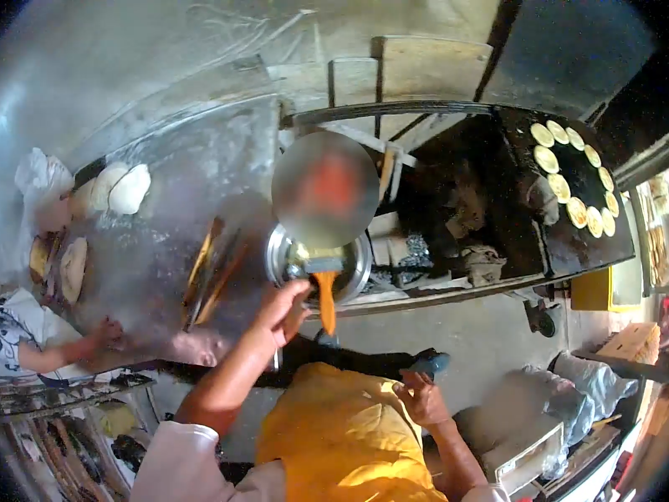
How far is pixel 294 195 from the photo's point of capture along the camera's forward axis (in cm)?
102.4

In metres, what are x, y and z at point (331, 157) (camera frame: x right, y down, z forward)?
(-0.010, -0.387, 1.023)

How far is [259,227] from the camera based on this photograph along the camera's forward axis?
60.5 centimetres

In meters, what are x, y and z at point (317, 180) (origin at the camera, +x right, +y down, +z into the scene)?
(-0.069, -0.288, 1.025)

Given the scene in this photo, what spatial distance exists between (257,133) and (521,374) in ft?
5.549

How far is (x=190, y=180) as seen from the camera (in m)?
0.652

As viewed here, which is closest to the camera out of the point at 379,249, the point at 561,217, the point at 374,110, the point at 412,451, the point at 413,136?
the point at 412,451

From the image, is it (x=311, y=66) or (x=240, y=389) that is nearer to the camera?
(x=240, y=389)

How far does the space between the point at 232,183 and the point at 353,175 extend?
22.56 inches

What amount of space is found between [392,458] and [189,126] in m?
1.013

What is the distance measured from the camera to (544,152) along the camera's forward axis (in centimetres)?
57.0

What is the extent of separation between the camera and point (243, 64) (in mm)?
543

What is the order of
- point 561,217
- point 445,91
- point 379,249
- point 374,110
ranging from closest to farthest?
point 561,217, point 445,91, point 374,110, point 379,249

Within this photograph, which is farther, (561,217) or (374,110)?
(374,110)

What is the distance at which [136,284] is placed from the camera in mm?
594

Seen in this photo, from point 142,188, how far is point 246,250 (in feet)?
1.541

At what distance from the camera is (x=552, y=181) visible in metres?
0.551

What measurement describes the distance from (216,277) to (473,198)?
0.968 metres

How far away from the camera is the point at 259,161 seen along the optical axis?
633 millimetres

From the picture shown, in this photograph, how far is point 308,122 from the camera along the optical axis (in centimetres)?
75.8

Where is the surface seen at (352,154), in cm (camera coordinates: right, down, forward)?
(7.8, -40.2, 101.8)

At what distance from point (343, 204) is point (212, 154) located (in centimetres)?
58.3

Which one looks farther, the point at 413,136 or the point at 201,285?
the point at 413,136
